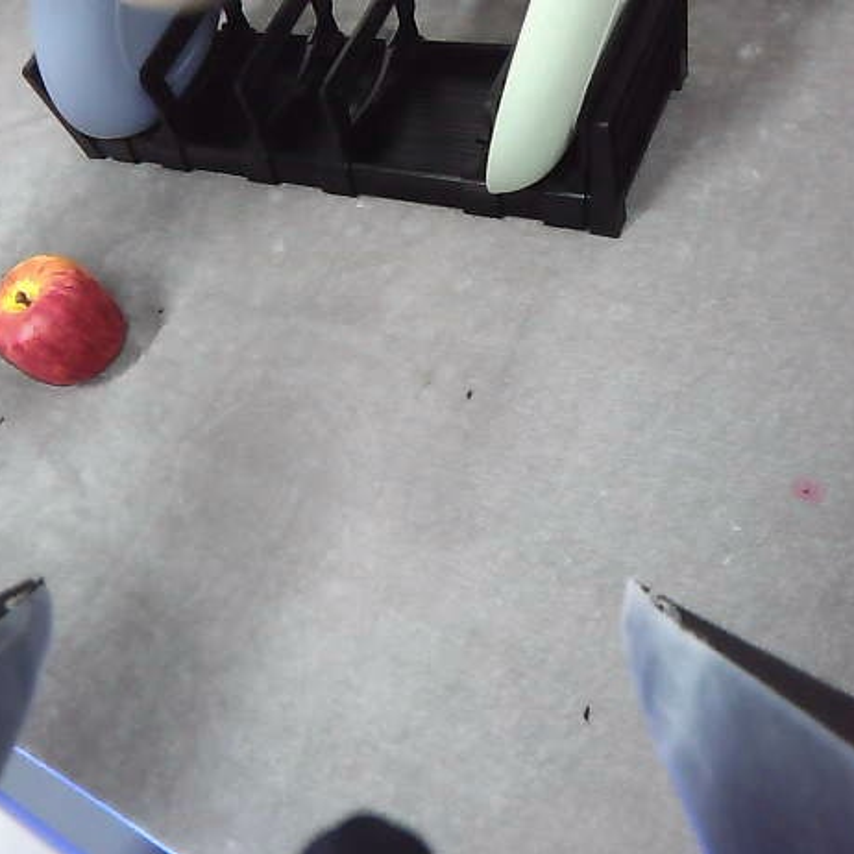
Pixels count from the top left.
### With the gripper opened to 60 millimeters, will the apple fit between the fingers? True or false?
false

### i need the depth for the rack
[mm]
505 millimeters

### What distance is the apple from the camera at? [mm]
469 millimeters

